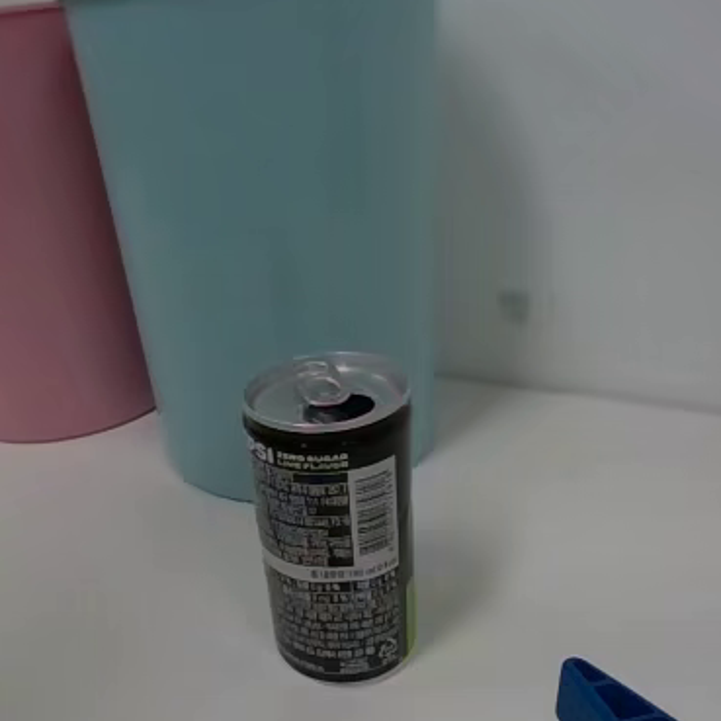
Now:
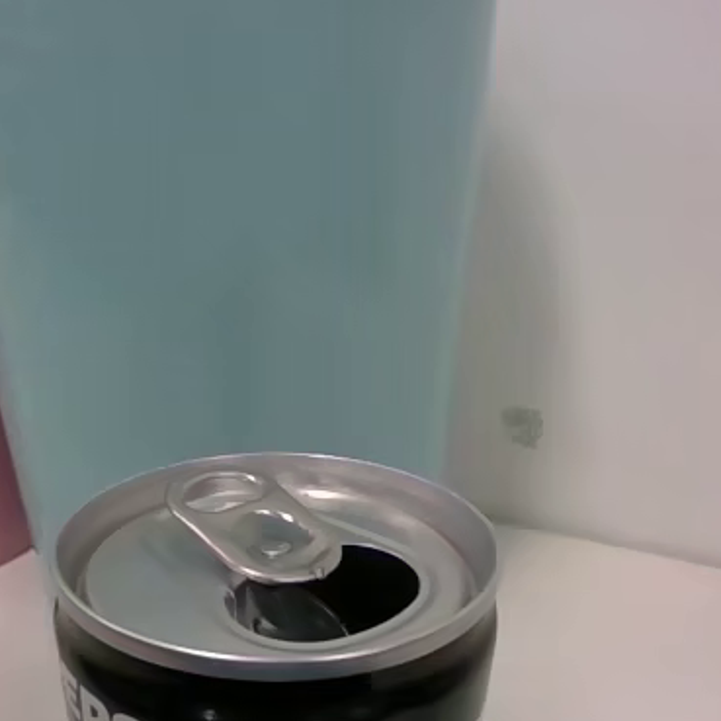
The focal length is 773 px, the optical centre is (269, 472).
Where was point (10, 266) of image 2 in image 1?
[134, 184]
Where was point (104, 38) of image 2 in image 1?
[184, 41]
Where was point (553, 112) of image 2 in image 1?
[516, 59]
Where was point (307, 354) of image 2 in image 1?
[315, 228]
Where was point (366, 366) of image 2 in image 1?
[356, 236]
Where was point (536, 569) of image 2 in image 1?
[524, 415]
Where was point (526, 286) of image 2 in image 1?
[508, 194]
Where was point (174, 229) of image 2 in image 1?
[228, 151]
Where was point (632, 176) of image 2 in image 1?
[576, 103]
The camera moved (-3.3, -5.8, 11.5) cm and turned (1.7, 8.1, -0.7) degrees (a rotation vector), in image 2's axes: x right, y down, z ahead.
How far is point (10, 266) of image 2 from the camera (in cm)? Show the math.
Same point in image 1: (134, 184)
Lens distortion: small
Without the rotation = (134, 184) rotated by (-1.7, -8.1, 0.7) degrees = (23, 198)
Shift in y = 198 − 266 = -68 px
Pixels from centre = 198 − 472 = -274 px
Depth = (focal length × move down − pixels from centre × move ahead) ÷ shift = (773 × (-5.8) − (-274) × 11.5) ÷ (-68) = (-4483.4 − (-3151)) ÷ (-68) = -1332.4 ÷ (-68) = 19.6 cm
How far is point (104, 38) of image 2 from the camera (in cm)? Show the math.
Same point in image 1: (184, 41)
Lens distortion: too large to triangulate
Estimated depth ≈ 14.7 cm
